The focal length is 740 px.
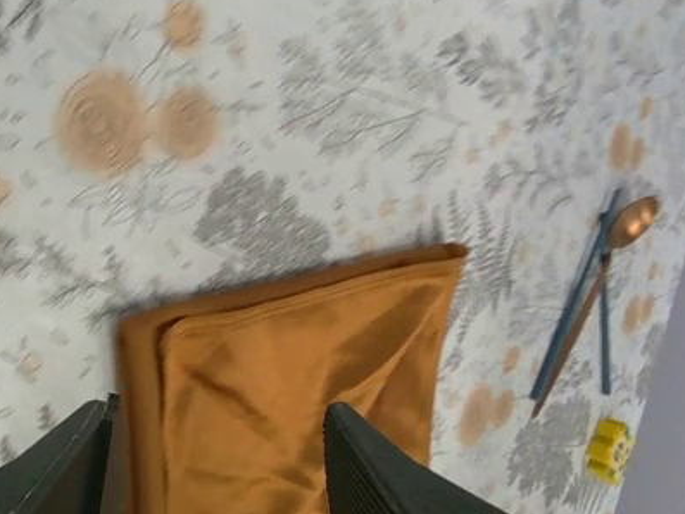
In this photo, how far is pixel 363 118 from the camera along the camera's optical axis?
394 millimetres

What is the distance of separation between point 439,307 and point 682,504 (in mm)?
566

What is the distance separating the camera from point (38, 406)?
0.882ft

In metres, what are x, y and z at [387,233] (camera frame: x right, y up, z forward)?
(0.023, 0.012, 0.427)

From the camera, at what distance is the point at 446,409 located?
0.511 meters

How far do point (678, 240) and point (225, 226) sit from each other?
626mm

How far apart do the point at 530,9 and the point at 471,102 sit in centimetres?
8.5

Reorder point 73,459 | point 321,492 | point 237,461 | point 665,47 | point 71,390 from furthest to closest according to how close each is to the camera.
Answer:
point 665,47 > point 321,492 > point 237,461 > point 71,390 > point 73,459

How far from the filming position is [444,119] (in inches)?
17.85

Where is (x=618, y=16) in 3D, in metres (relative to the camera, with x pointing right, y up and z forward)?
(0.205, 0.181, 0.614)

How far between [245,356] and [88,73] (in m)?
0.142

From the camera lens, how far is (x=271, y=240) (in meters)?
0.355

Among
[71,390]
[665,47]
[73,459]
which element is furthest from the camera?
[665,47]

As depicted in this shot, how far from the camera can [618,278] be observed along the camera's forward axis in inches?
27.98

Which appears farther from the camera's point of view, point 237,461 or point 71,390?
point 237,461

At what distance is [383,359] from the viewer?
0.416m

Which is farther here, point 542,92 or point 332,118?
point 542,92

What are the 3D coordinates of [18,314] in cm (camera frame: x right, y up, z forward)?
(-11.9, -2.1, 25.7)

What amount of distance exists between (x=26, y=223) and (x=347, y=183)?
18.1 centimetres

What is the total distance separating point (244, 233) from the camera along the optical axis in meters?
0.341

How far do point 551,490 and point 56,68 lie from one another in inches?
22.86

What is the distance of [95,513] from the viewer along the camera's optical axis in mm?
109
